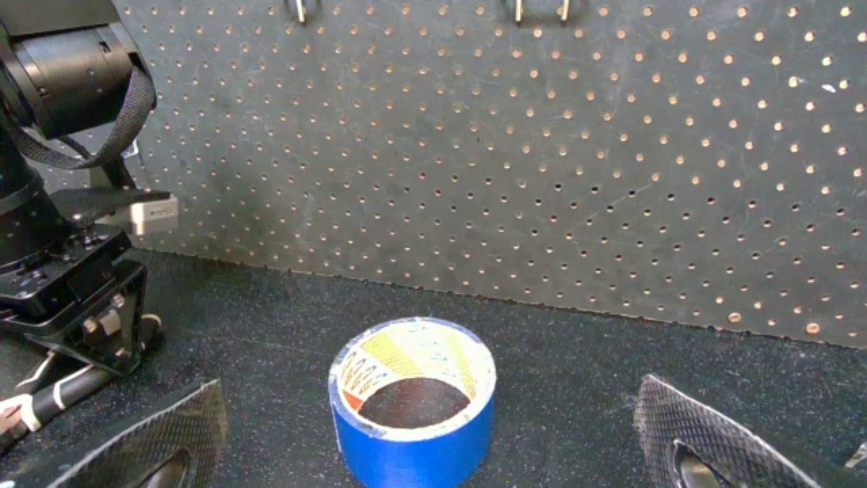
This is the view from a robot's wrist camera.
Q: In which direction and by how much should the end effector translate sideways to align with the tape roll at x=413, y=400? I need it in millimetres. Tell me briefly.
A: 14 mm to the left to line up with the tape roll at x=413, y=400.
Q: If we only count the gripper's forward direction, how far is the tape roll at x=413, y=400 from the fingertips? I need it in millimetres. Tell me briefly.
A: 133 mm forward.
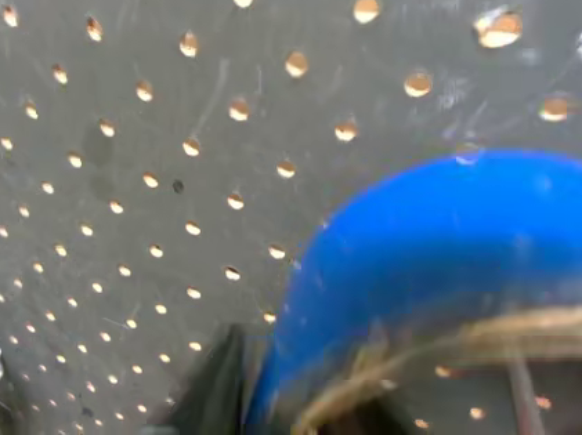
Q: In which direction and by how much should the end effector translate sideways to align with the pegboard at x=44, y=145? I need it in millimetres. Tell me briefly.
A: 76 mm to the left to line up with the pegboard at x=44, y=145.
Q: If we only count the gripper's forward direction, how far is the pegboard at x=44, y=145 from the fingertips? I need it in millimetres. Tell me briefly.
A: 60 mm forward.
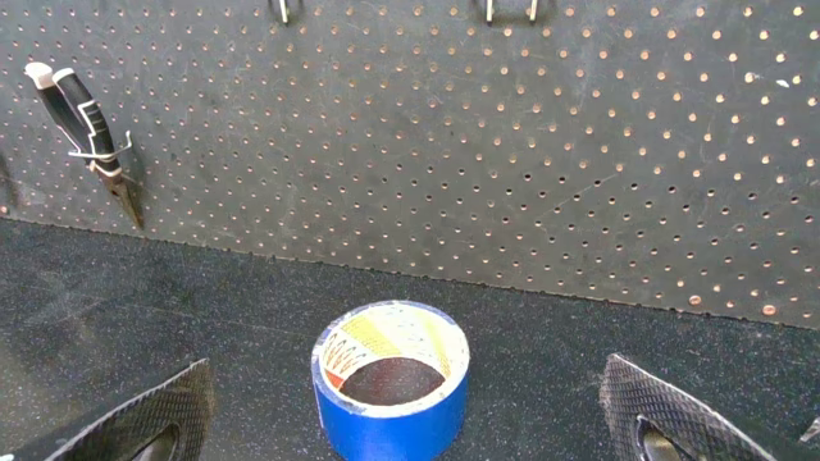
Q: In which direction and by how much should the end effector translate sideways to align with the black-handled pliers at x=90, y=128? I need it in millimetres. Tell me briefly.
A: 278 mm to the left to line up with the black-handled pliers at x=90, y=128.
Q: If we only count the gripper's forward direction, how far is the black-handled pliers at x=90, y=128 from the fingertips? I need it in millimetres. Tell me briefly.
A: 280 mm forward.
